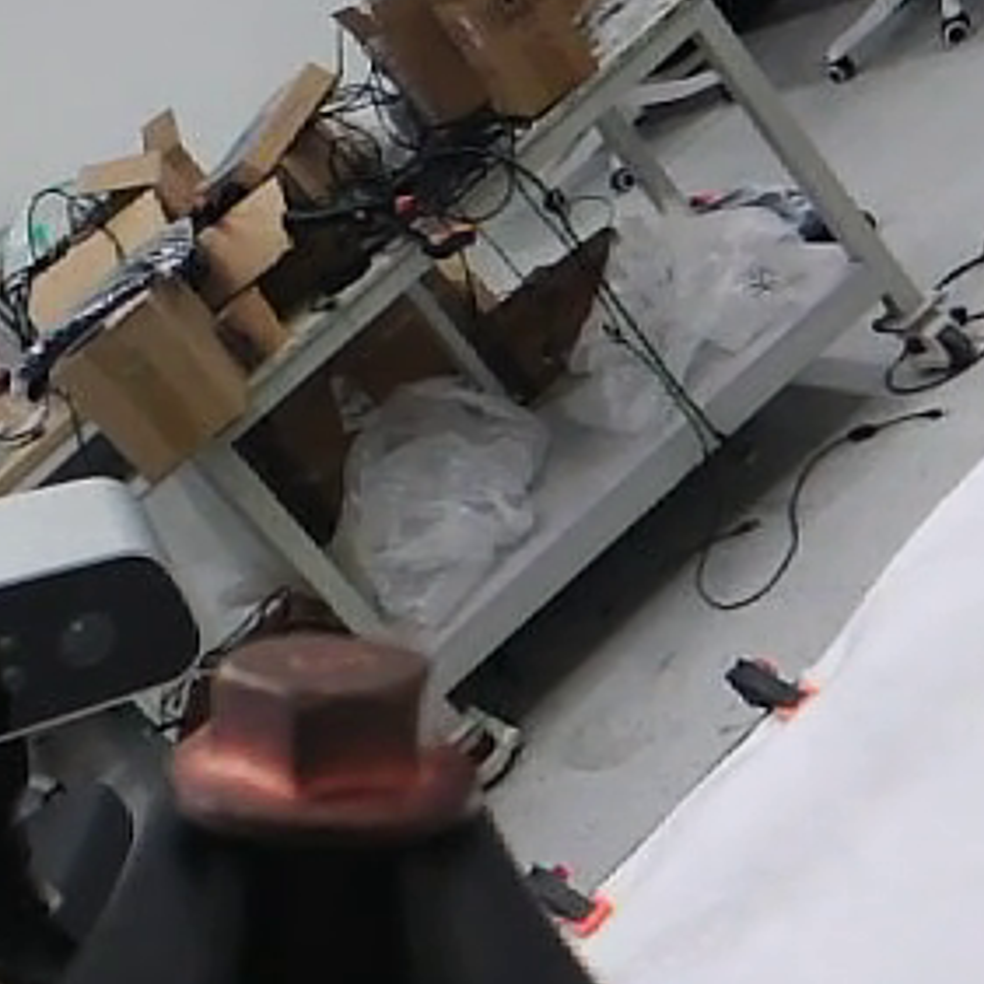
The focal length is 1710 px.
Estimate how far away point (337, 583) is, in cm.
242.0
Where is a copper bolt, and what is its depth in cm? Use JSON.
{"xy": [306, 751], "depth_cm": 10.4}
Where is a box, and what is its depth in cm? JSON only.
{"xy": [159, 383], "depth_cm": 226.9}
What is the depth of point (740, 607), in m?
2.346
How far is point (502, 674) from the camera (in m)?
2.683
